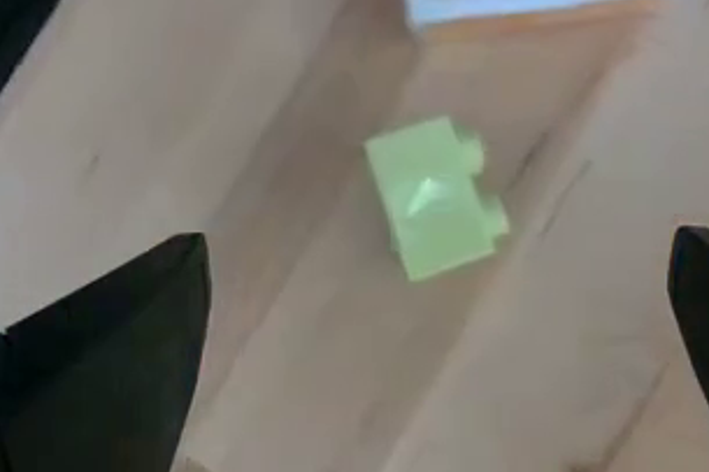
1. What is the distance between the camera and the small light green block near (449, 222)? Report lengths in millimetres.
162 millimetres.
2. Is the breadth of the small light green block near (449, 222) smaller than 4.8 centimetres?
Yep.
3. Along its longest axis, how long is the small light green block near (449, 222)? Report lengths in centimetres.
3.2 centimetres.
